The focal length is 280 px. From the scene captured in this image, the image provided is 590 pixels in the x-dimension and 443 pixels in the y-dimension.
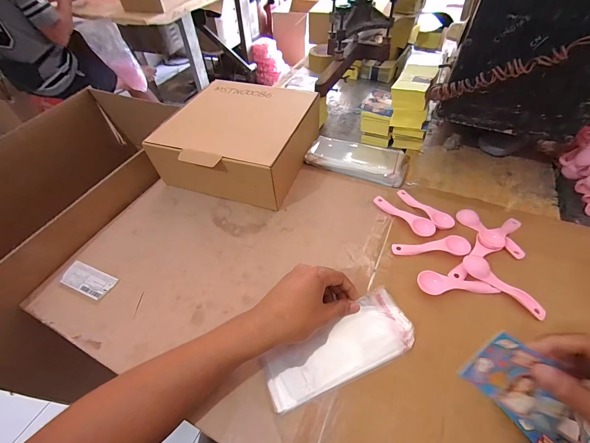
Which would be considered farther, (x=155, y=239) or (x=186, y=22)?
(x=186, y=22)

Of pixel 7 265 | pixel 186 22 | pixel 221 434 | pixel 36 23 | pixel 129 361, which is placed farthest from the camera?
pixel 186 22

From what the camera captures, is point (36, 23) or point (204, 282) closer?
point (204, 282)

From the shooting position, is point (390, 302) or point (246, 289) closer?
point (390, 302)

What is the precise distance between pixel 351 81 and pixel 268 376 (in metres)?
0.829

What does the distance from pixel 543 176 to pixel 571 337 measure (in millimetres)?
429

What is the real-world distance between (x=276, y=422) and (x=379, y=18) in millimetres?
837

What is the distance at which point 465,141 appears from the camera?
618mm

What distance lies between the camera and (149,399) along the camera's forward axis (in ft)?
0.946

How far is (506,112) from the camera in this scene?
0.449 meters

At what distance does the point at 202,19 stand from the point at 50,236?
7.966 feet

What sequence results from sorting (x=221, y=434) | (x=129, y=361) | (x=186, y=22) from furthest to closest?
(x=186, y=22), (x=129, y=361), (x=221, y=434)

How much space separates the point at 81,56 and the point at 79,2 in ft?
0.954

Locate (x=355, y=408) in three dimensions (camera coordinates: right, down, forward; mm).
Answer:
(69, 213, 321)

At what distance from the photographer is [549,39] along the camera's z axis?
0.365 metres

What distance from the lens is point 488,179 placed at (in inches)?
21.62

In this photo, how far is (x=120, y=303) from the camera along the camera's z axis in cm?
41.4

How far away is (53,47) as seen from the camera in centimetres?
153.5

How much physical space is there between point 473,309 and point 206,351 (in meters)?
0.343

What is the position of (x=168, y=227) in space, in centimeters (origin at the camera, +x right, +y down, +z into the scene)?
(-22.8, 1.0, 50.5)

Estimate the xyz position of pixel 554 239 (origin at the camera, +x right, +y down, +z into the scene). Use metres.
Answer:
(0.399, 0.028, 0.432)

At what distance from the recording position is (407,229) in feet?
1.522

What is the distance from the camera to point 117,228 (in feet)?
1.665
